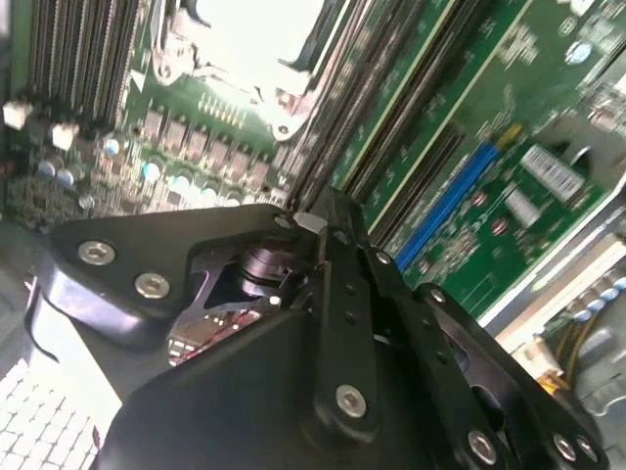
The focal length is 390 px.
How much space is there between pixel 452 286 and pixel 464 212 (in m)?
0.04

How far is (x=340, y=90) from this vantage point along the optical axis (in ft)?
0.54

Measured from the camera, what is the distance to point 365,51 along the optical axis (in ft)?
0.51

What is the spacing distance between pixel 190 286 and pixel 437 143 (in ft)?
0.44

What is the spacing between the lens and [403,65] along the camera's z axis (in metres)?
0.16

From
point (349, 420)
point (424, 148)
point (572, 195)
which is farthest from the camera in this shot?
point (424, 148)

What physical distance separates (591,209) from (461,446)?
0.09 meters

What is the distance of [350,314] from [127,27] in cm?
14.8

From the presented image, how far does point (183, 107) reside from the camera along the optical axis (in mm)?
172

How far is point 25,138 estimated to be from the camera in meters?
0.18

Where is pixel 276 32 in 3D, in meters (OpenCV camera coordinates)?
(-0.014, -0.077, 0.149)

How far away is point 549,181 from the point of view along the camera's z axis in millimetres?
131

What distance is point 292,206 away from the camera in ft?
0.64

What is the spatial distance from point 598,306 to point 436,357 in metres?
0.18

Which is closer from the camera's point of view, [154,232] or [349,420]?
[349,420]

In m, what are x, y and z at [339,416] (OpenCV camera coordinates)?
(0.004, 0.029, 0.061)

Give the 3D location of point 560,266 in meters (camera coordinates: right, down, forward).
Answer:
(0.082, 0.011, 0.126)

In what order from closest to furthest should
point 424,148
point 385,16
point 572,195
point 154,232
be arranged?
point 154,232 → point 572,195 → point 385,16 → point 424,148

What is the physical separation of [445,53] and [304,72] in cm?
5.7

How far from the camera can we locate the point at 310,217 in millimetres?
142

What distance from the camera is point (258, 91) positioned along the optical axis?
163 millimetres

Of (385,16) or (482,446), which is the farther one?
(385,16)
